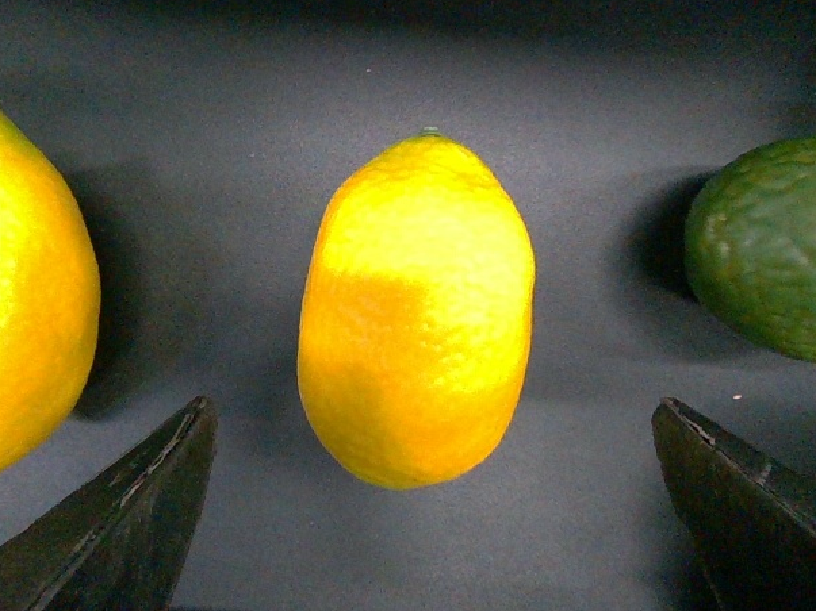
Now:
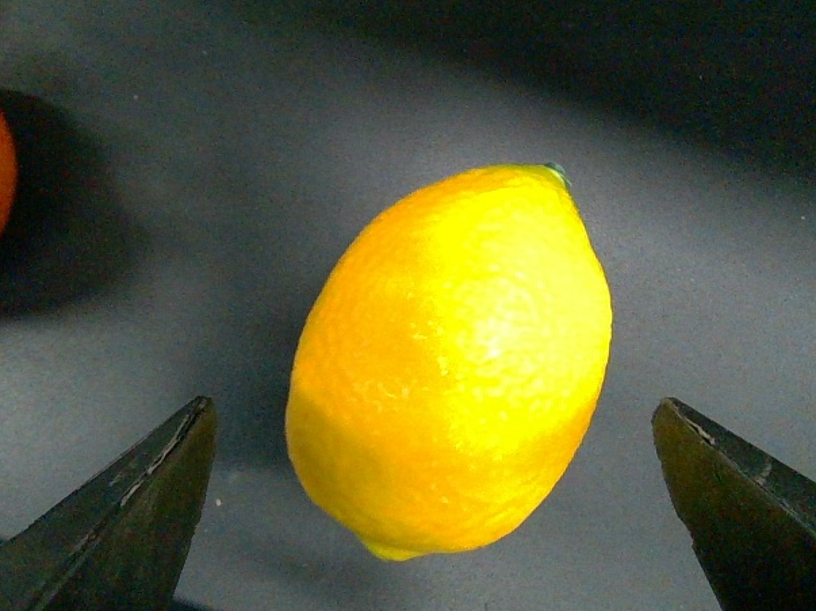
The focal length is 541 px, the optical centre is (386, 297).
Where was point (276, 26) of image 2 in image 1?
out of view
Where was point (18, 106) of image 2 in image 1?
out of view
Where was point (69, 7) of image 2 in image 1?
out of view
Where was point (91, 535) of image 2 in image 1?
on the gripper
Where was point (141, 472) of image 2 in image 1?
on the gripper
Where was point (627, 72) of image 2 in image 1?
out of view
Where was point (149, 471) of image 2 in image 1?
on the gripper
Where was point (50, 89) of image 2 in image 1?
out of view
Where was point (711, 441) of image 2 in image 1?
on the gripper
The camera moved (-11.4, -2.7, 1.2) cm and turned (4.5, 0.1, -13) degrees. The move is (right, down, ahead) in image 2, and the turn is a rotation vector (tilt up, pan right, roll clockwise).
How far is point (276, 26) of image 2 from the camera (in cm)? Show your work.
In image 1: out of view, so can't triangulate
Depth by eye: about 17.5 cm
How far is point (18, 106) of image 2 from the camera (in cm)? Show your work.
In image 1: out of view, so can't triangulate
Depth by eye: about 16.8 cm
